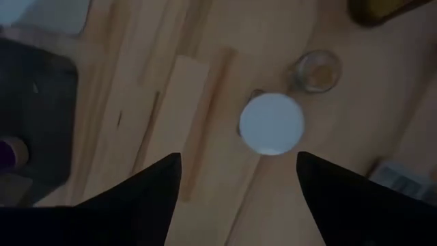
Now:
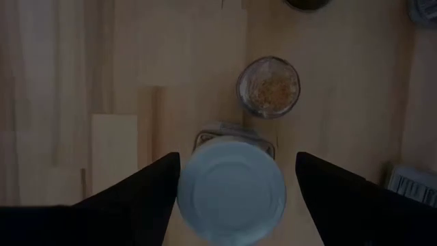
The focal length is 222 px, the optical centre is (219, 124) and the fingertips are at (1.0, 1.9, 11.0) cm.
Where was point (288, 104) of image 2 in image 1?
[327, 86]
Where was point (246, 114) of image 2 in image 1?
[290, 88]
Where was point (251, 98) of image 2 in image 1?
[304, 74]
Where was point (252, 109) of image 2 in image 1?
[302, 82]
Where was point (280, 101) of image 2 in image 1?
[324, 81]
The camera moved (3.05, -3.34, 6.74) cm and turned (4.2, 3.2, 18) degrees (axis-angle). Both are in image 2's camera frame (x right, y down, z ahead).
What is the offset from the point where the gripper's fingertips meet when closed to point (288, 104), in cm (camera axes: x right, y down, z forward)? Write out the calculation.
Match in image 1: (327, 86)
Lens distortion: small
Corrected for the turn = (327, 86) rotated by (-4.2, -3.2, -18) degrees = (297, 75)
Shift in y = 75 - 104 = -29 px
Pixels from centre = 75 - 124 = -49 px
Depth = (focal length * move down - pixels from centre * move ahead) / shift = (222 * (-3.34) - (-49) * 6.74) / (-29) = (-741.48 - (-330.26)) / (-29) = -411.22 / (-29) = 14.2 cm
Right of the camera = (x - centre x) * depth / focal length = (288 - 219) * 14.2 / 222 = 4.4 cm
Down from the camera = (y - centre y) * depth / focal length = (104 - 124) * 14.2 / 222 = -1.3 cm
Offset = (right, down, depth) - fingertips = (4.4, -1.3, 14.2) - (1.0, 1.9, 11.0) = (3.4, -3.2, 3.2) cm
Is that point where the fingertips would close? no
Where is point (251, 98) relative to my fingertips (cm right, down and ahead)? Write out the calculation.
Match in image 1: (304, 74)
Lens distortion: small
Corrected for the turn = (304, 74) rotated by (-4.2, -3.2, -18) degrees = (273, 70)
Shift in y = 70 - 98 = -28 px
Pixels from centre = 70 - 124 = -54 px
Depth = (focal length * move down - pixels from centre * move ahead) / shift = (222 * (-3.34) - (-54) * 6.74) / (-28) = (-741.48 - (-363.96)) / (-28) = -377.52 / (-28) = 13.5 cm
Right of the camera = (x - centre x) * depth / focal length = (251 - 219) * 13.5 / 222 = 1.9 cm
Down from the camera = (y - centre y) * depth / focal length = (98 - 124) * 13.5 / 222 = -1.6 cm
Offset = (right, down, depth) - fingertips = (1.9, -1.6, 13.5) - (1.0, 1.9, 11.0) = (0.9, -3.5, 2.5) cm
Is that point where the fingertips would close? no
